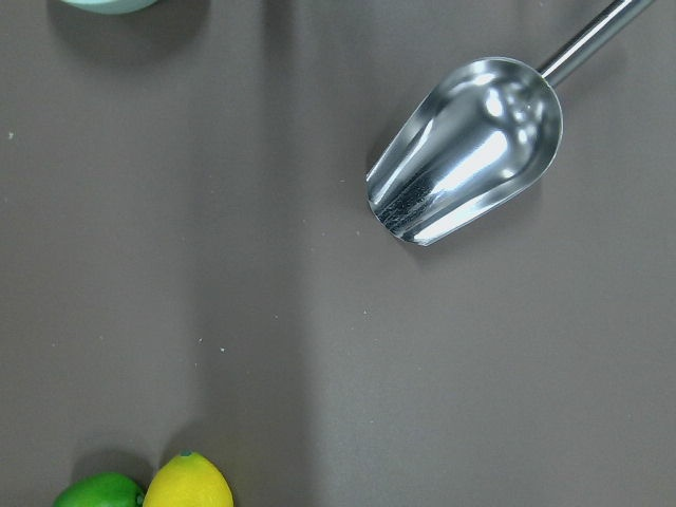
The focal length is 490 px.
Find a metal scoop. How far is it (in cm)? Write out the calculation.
Pixel: (482, 137)
Opposite edges: (471, 62), (555, 152)
Size in the image = sqrt((555 - 471)^2 + (152 - 62)^2) = 123 px
True size ≈ 8.6 cm
Depth = focal length * true size / size in the image = 490 * 8.6 / 123 = 34.3 cm
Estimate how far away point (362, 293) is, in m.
0.39
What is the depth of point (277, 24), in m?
0.39
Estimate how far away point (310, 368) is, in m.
0.39
